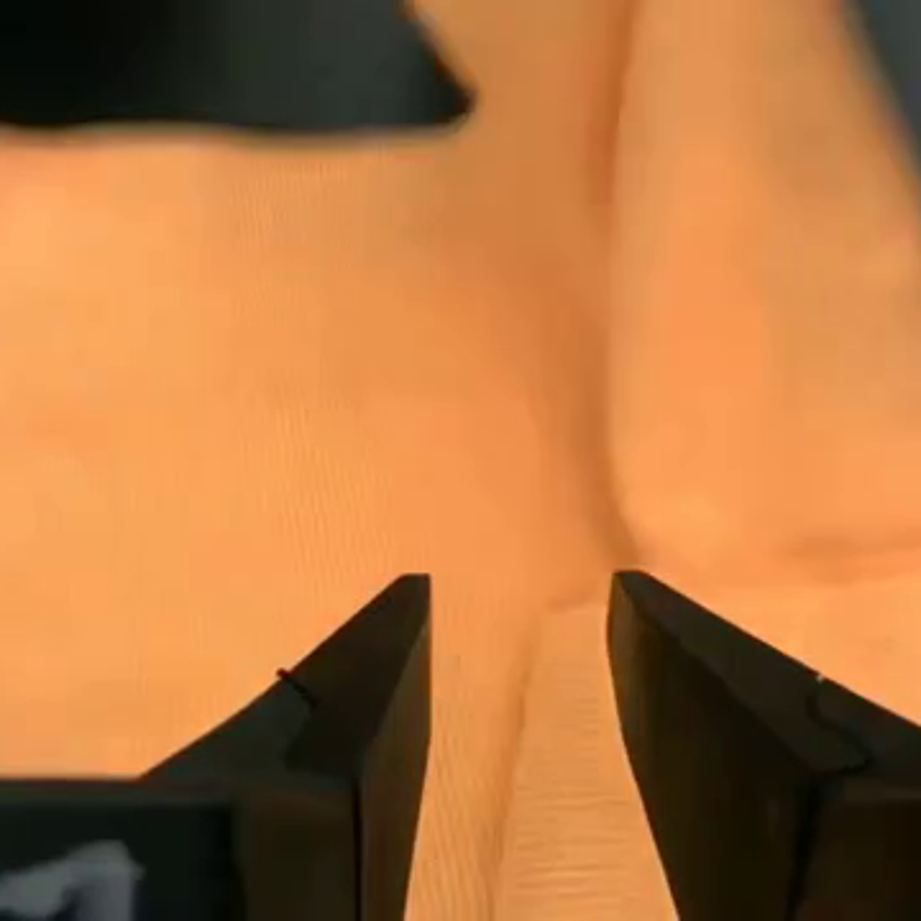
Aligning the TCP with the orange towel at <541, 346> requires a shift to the right.
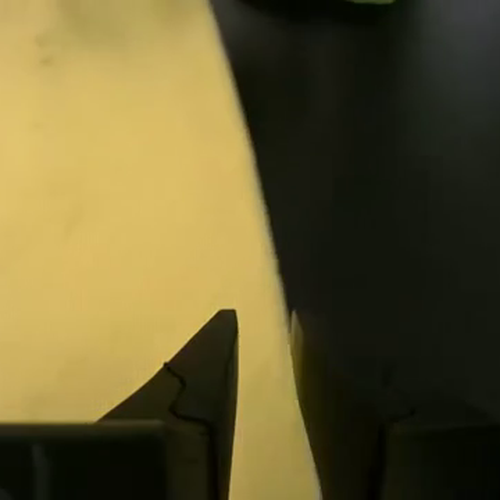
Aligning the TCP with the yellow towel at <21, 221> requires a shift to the left.
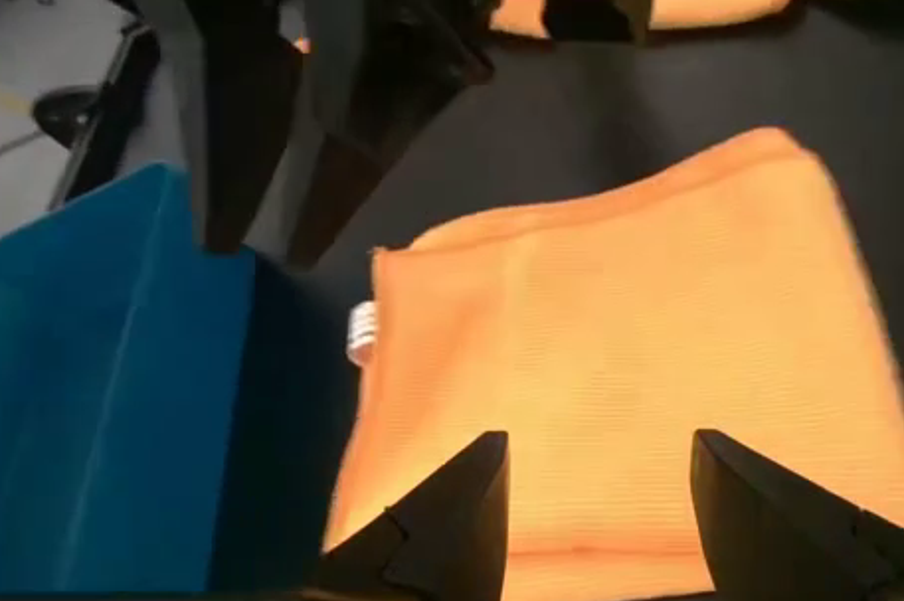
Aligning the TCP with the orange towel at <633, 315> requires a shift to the right.
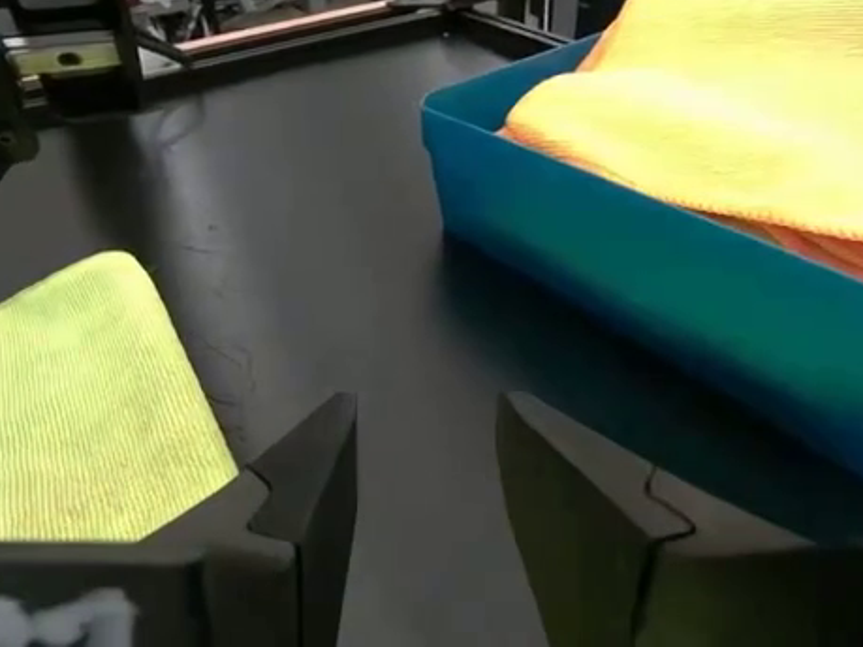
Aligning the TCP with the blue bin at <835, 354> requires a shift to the right.
